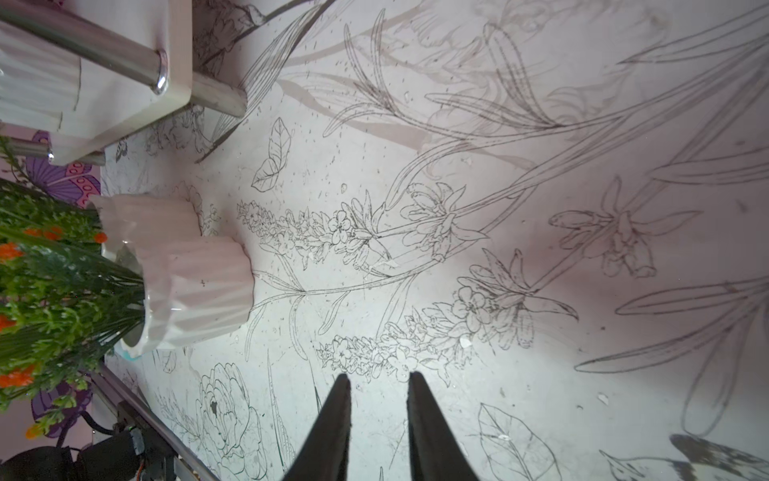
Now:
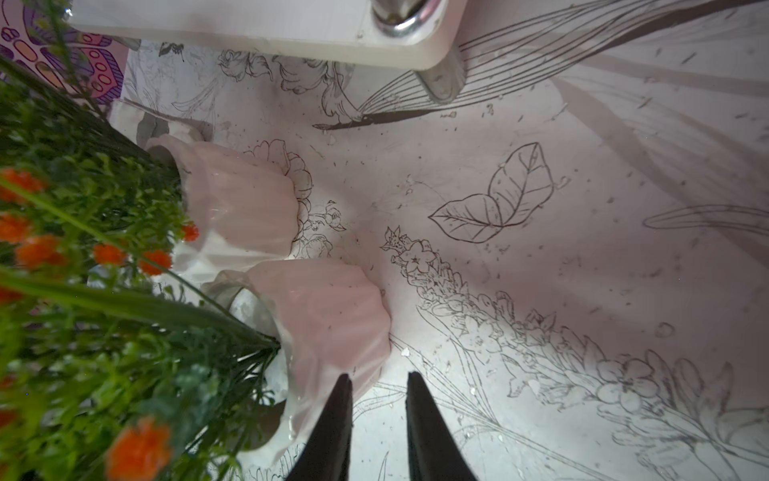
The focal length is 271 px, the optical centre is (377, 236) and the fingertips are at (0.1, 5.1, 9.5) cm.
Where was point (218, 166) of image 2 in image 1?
[125, 202]
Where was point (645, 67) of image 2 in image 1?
[303, 57]
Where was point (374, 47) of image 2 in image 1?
[156, 102]
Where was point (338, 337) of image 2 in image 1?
[183, 263]
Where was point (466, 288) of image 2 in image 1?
[274, 217]
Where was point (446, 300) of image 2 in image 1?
[268, 230]
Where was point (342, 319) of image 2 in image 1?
[189, 255]
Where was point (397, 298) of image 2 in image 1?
[250, 245]
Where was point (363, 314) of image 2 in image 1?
[215, 254]
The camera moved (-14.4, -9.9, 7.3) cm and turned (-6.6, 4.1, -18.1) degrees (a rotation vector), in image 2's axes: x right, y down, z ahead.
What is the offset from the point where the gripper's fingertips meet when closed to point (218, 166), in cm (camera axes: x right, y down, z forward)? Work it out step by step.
In image 1: (125, 202)
Lens distortion: small
Corrected for the turn = (125, 202) rotated by (6.6, -4.1, 18.1) degrees = (107, 77)
Disparity in x = 107 - 218 = -111 px
Pixels from centre = 107 - 377 = -270 px
Depth = (focal length * move right - pixels from centre * move ahead) / disparity = (271 * (-14.4) - (-270) * 7.3) / (-111) = (-3902.4 - (-1971)) / (-111) = -1931.4 / (-111) = 17.4 cm
Right of the camera: about -10.2 cm
Down from the camera: about -4.2 cm
Offset = (right, down, depth) - fingertips = (-10.2, -4.2, 17.4) - (0.1, 5.1, 9.5) = (-10.3, -9.3, 7.9) cm
If I closed now, would that point be between the fingertips? no
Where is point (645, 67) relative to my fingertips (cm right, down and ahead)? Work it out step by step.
In image 1: (303, 57)
Lens distortion: small
Corrected for the turn = (303, 57) rotated by (6.6, -4.1, 18.1) degrees = (346, -14)
Disparity in x = 346 - 645 = -299 px
Pixels from centre = 346 - 377 = -31 px
Depth = (focal length * move right - pixels from centre * move ahead) / disparity = (271 * (-14.4) - (-31) * 7.3) / (-299) = (-3902.4 - (-226.3)) / (-299) = -3676.1 / (-299) = 12.3 cm
Right of the camera: about 12.2 cm
Down from the camera: about -7.1 cm
Offset = (right, down, depth) - fingertips = (12.2, -7.1, 12.3) - (0.1, 5.1, 9.5) = (12.1, -12.2, 2.8) cm
If I closed now, would that point be between the fingertips? no
